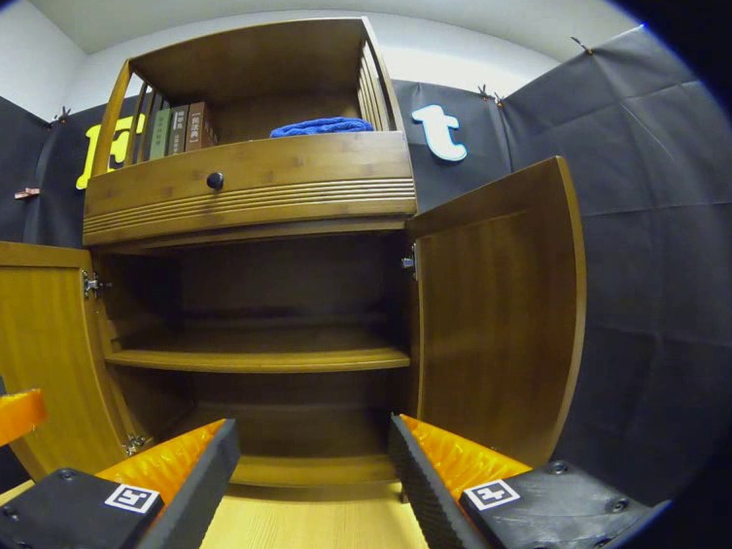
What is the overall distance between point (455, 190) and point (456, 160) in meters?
0.14

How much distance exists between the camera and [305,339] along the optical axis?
0.61 m

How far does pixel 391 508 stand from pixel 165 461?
606 millimetres

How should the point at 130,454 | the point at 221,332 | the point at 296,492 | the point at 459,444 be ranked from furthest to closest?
the point at 221,332 → the point at 296,492 → the point at 130,454 → the point at 459,444

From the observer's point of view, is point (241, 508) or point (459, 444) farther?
point (241, 508)

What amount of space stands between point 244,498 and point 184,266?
2.235ft

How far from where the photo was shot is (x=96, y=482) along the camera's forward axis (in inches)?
1.84

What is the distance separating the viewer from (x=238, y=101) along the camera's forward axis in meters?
0.76

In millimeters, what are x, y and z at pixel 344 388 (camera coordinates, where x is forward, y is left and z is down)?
(813, 50, 357)

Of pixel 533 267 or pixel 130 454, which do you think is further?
pixel 130 454

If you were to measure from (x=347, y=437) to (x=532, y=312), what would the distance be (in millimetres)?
600

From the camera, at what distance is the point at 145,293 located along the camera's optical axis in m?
0.55

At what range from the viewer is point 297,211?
41.2 cm

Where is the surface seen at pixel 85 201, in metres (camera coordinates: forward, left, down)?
(0.350, 0.459, -0.148)

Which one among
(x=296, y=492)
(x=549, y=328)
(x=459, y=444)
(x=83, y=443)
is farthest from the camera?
(x=296, y=492)

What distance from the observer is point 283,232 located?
0.43 m

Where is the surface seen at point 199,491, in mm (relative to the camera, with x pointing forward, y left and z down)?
(72, 53, 87)

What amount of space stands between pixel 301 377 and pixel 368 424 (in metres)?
0.23

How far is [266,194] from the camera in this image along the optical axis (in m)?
0.41

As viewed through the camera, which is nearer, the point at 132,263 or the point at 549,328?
the point at 549,328

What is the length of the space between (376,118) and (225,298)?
2.067 ft

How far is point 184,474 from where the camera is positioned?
7.7cm

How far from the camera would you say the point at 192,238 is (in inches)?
15.90
